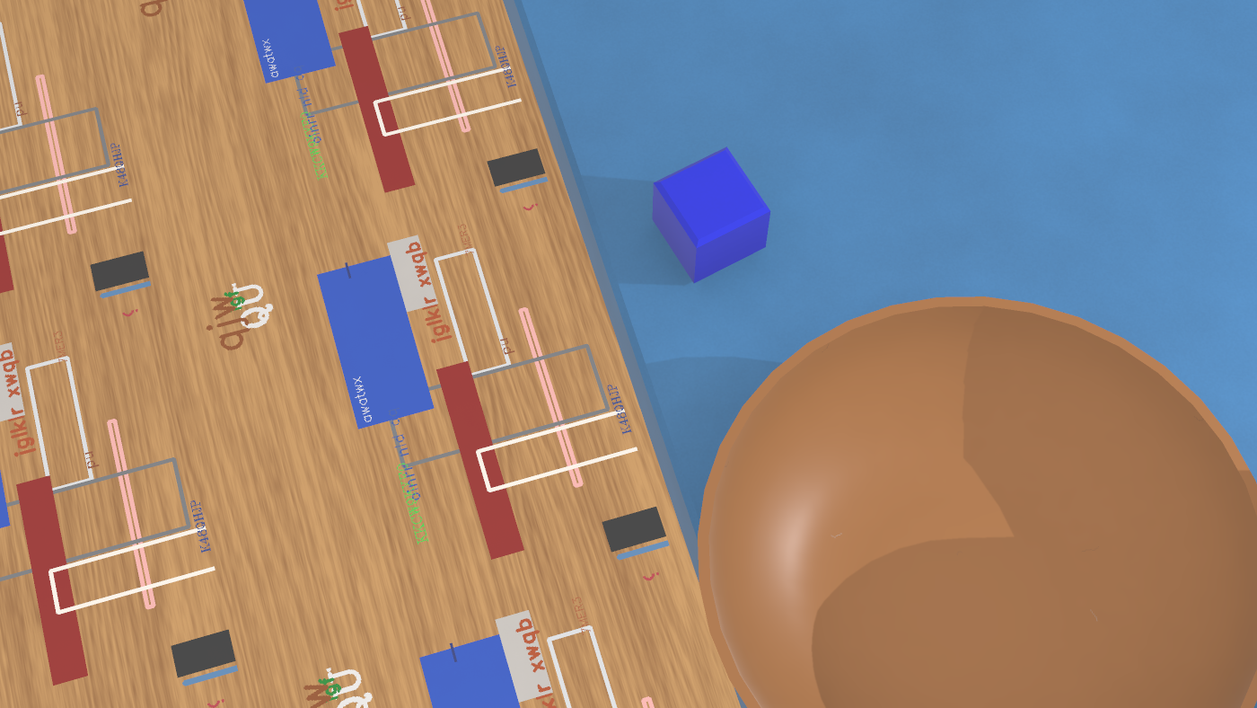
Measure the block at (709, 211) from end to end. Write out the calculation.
Actual size ≈ 3.3 cm
Edges: (686, 166), (735, 261)
Size in pixels = √((735 - 686)² + (261 - 166)²) = 107 px
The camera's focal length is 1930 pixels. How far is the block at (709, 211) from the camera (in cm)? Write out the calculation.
Distance from the camera = focal length · actual size / size in pixels = 1930 · 3.3 / 107 = 59.5 cm
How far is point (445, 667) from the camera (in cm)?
122.6
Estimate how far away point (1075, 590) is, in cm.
54.2
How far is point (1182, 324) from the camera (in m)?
0.582
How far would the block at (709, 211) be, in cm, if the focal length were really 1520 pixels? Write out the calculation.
Distance from the camera = focal length · actual size / size in pixels = 1520 · 3.3 / 107 = 46.9 cm
